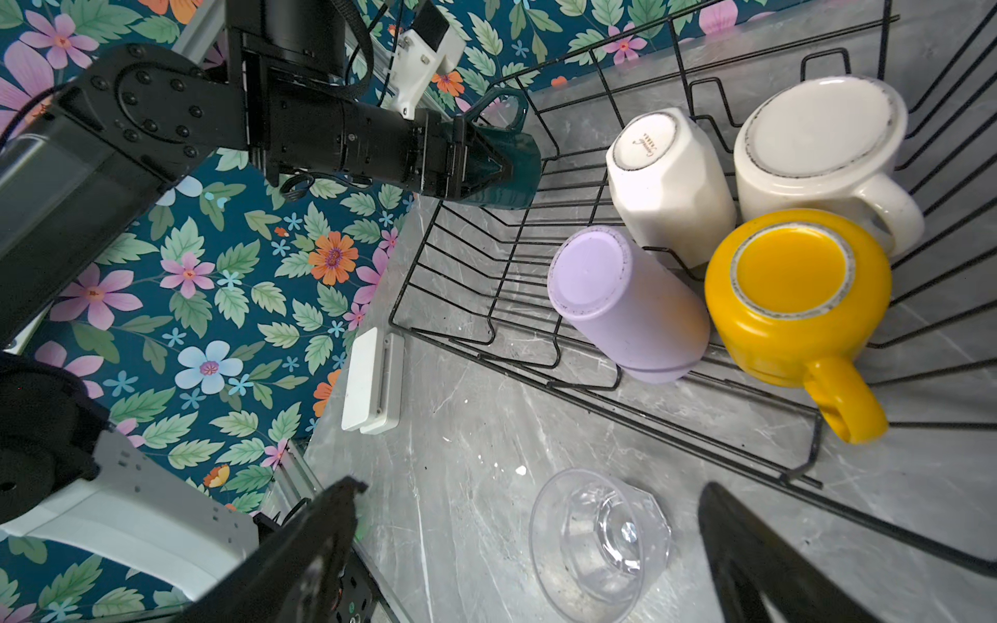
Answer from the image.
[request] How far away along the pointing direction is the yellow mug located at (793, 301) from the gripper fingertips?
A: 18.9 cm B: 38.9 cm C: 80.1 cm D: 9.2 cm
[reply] D
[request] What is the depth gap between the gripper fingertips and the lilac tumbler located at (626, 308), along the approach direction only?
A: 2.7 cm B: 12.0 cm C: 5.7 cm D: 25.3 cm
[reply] B
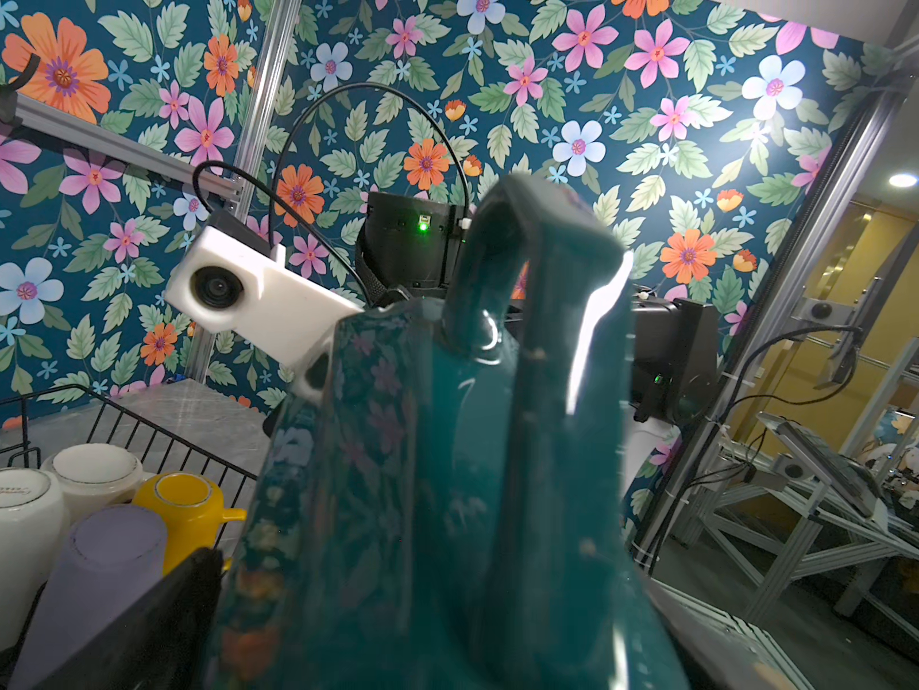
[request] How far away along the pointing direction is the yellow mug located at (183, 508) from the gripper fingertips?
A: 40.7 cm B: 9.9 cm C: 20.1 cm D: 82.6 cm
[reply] C
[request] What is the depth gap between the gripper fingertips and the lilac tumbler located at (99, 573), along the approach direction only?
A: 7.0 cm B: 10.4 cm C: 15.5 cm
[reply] B
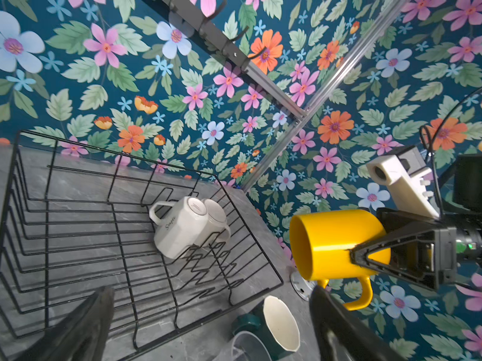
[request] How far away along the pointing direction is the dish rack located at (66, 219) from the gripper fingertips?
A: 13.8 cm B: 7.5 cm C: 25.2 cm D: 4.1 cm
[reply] C
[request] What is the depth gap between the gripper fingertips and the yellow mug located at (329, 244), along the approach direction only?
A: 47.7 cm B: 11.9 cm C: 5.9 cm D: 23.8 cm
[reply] B
